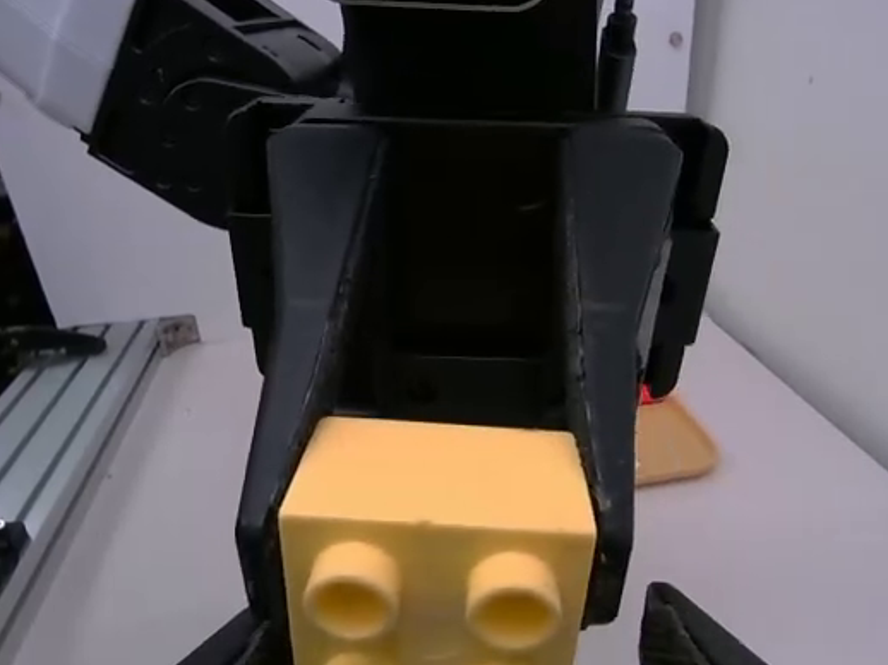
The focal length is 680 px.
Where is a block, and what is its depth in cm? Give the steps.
Pixel: (439, 540)
Edge pixels: (286, 574), (585, 594)
Apparent size = √((585 - 286)² + (594 - 574)²) = 300 px
Actual size ≈ 3.0 cm
Depth = focal length × actual size / apparent size = 680 × 3.0 / 300 = 6.8 cm
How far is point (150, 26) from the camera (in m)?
0.183
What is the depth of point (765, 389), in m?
0.674
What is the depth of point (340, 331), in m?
0.087
